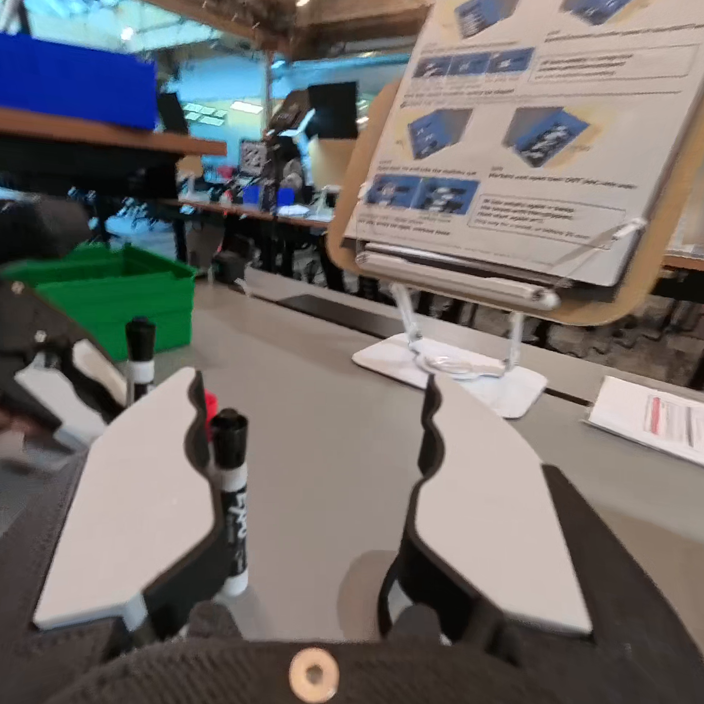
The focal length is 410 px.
depth at the green bin located at (x=125, y=287) - 44.8 centimeters
farther target (the paper sheet located at (x=698, y=434), point (x=5, y=605)) - the paper sheet located at (x=698, y=434)
point (x=161, y=137) behind point (x=80, y=122) (depth) - 12.5 centimeters
d(the paper sheet located at (x=698, y=434), the green bin located at (x=125, y=287)) - 65.9 centimeters
point (x=506, y=378) observed depth - 55.5 centimeters
more distant: point (x=584, y=0) or point (x=27, y=159) - point (x=27, y=159)
camera depth of point (x=96, y=469) - 7.9 centimeters
real distance point (x=506, y=378) to point (x=27, y=159) - 83.0 centimeters
